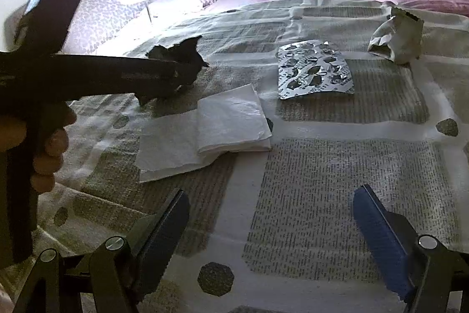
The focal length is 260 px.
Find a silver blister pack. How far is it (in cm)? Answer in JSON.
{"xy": [314, 75], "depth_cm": 18.8}
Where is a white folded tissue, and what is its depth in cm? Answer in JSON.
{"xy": [211, 136], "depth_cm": 15.2}
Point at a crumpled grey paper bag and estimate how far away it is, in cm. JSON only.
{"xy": [397, 35], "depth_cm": 17.1}
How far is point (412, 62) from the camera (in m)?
0.20
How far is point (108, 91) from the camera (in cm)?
11.5
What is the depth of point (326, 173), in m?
0.14
